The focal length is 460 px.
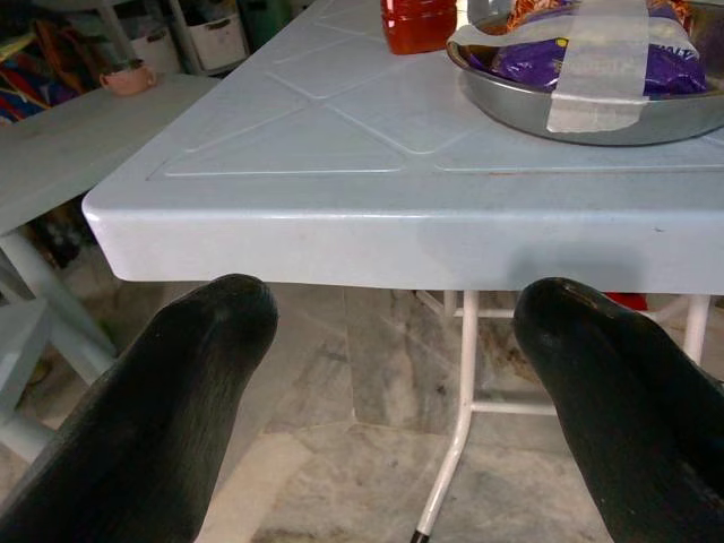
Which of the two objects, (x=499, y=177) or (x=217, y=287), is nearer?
(x=217, y=287)

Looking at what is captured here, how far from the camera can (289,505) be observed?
0.841 meters

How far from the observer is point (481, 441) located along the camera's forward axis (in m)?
0.882

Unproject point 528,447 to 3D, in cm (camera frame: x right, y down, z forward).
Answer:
(30.4, 33.5, 86.4)

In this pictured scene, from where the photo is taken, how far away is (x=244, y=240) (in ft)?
0.705

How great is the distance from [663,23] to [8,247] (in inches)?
41.92

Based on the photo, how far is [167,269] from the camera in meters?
0.234

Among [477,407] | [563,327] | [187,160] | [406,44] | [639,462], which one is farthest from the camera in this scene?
[477,407]

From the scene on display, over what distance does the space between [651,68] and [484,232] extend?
114 mm

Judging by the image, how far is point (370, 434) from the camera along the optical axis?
0.913m

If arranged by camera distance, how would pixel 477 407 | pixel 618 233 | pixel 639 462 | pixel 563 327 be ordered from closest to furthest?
pixel 639 462, pixel 563 327, pixel 618 233, pixel 477 407

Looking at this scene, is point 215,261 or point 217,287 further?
point 215,261

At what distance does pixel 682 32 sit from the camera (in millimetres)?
229

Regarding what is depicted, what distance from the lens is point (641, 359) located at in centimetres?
6.8

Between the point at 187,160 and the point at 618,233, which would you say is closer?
the point at 618,233

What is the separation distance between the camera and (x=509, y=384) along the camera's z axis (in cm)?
93.6

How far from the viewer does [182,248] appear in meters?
0.225

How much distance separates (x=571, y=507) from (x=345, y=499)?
0.396 meters

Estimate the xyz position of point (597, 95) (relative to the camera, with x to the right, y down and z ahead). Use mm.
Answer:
(99, -75, 197)

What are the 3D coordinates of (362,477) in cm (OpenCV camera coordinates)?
(-1.0, 39.0, 86.0)

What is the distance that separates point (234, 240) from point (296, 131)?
0.297ft

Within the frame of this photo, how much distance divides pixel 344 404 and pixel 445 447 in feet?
0.734

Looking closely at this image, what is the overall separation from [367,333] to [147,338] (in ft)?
3.385
